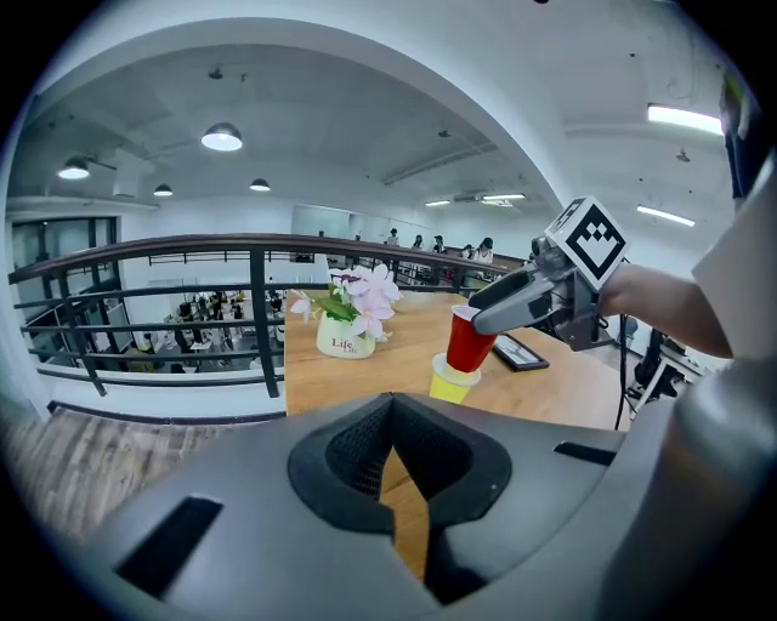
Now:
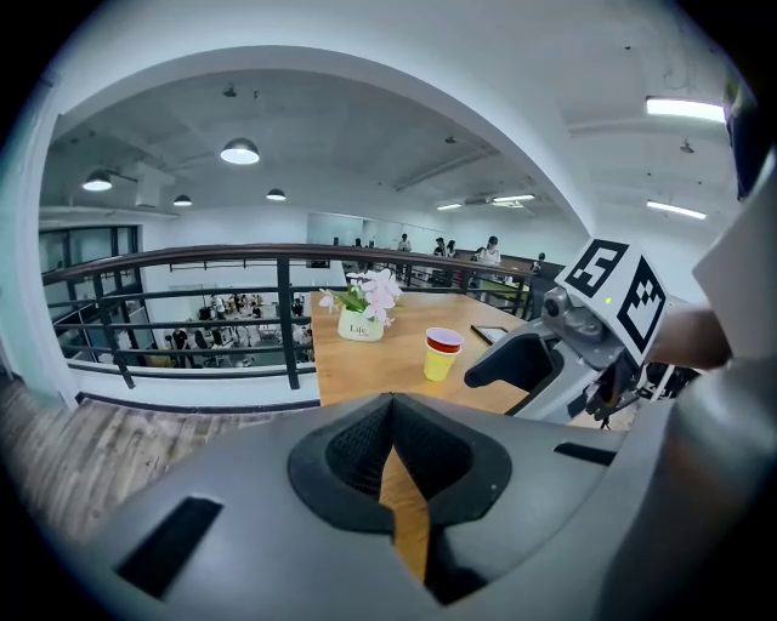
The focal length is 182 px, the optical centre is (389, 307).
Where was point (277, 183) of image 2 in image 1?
[261, 173]
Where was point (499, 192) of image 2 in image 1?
[489, 190]
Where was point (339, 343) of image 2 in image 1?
[318, 362]
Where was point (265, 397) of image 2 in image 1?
[243, 406]
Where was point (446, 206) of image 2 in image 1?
[434, 203]
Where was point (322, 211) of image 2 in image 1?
[307, 204]
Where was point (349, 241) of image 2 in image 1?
[334, 235]
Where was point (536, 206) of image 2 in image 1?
[525, 206]
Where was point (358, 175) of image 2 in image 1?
[346, 167]
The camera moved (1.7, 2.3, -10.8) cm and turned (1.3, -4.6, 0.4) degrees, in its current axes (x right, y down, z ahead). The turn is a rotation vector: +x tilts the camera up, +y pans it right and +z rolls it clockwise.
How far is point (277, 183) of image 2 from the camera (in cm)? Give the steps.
Match in image 1: (261, 173)
Lens distortion: too large to triangulate
Depth: about 412.6 cm
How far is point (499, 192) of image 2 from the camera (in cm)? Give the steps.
Match in image 1: (489, 190)
Lens distortion: too large to triangulate
Depth: about 447.3 cm
